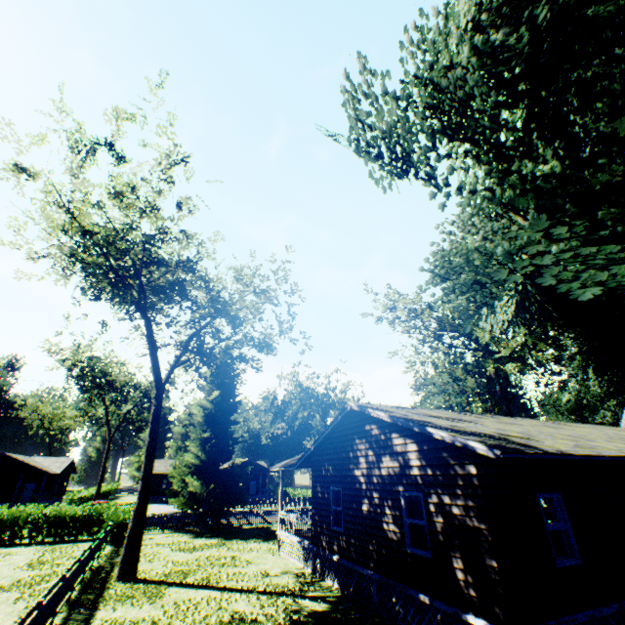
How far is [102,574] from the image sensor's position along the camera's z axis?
14.1 meters

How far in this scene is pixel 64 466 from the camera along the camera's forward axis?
46625mm

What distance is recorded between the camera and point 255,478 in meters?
58.7

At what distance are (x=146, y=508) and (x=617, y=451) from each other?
1846 centimetres

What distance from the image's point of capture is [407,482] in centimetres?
1001

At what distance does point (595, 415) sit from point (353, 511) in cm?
7338

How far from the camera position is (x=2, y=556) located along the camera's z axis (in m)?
17.7

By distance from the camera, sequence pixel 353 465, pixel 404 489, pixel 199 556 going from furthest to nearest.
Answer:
1. pixel 199 556
2. pixel 353 465
3. pixel 404 489

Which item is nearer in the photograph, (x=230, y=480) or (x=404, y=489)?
(x=404, y=489)

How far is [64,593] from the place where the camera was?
10219mm

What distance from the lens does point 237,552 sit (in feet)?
60.5

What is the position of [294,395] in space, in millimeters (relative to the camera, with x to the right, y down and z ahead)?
(-3162, 14612, 54688)

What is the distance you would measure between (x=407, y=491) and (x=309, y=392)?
45308 millimetres

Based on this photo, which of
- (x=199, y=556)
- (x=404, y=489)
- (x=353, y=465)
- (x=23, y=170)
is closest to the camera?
(x=404, y=489)

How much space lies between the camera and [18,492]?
42.7m

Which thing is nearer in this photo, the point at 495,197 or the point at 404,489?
the point at 404,489

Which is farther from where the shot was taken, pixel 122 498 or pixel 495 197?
pixel 122 498

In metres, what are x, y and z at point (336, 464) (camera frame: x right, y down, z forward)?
(1.09, 6.89, 14.18)

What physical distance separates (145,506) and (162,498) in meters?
46.1

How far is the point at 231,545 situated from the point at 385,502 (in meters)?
14.8

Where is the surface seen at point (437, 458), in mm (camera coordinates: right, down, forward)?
(3642, 4270, 9141)

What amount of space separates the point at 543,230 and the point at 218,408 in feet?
88.9

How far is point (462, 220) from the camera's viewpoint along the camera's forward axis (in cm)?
1688
